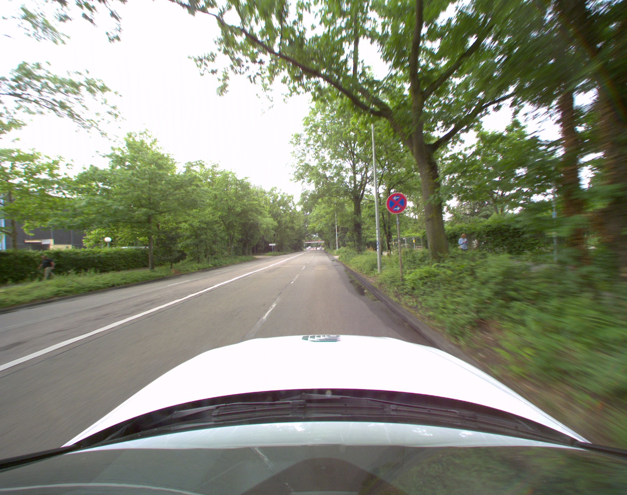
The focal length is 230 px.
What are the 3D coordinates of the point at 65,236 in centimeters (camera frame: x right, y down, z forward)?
(-4942, -192, 4598)

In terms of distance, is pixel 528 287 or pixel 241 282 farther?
pixel 241 282

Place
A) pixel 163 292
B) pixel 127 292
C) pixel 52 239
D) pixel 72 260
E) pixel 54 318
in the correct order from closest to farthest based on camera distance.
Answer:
pixel 54 318, pixel 163 292, pixel 127 292, pixel 72 260, pixel 52 239

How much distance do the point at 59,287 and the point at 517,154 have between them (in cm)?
1531

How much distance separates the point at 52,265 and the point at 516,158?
23899 mm

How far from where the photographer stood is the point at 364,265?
40.3 ft

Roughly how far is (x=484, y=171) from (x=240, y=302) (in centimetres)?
613

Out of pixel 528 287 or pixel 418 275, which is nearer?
pixel 528 287

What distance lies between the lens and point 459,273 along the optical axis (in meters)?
5.25

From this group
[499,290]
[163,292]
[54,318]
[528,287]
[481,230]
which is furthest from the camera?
[481,230]

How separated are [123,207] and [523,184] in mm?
16800

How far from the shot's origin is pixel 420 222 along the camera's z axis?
37616 millimetres

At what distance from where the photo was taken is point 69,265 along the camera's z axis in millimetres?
17800

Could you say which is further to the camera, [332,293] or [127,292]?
[127,292]

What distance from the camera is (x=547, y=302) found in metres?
3.16

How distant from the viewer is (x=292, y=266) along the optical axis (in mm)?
18843

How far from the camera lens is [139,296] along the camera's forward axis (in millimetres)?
8131

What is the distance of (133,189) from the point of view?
47.8 ft

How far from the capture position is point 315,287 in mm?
8652

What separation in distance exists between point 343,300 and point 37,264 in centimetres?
2208

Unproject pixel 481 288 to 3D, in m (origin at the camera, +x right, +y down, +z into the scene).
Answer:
(2.55, 0.66, 3.67)

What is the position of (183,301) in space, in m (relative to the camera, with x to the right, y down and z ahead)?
(-3.83, 1.56, 6.68)

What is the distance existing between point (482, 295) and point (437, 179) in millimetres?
3990
